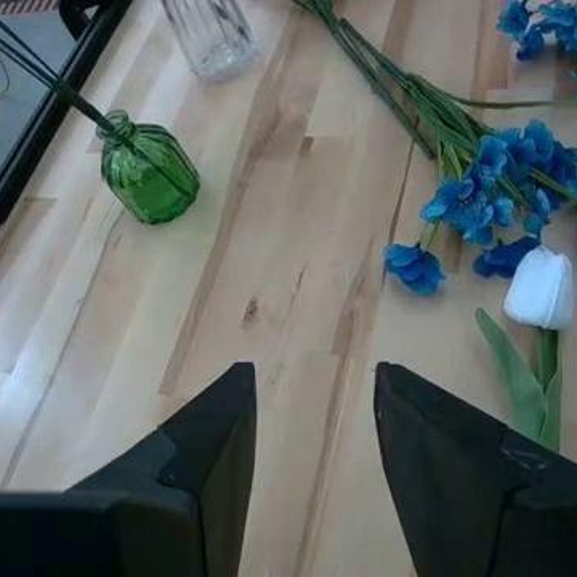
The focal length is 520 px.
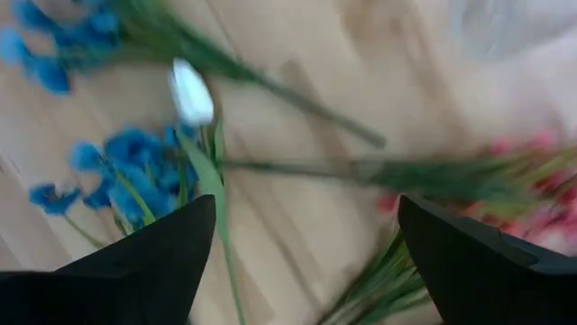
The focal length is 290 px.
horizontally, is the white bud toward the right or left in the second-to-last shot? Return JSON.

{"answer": "right"}

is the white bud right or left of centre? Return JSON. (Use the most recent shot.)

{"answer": "left"}

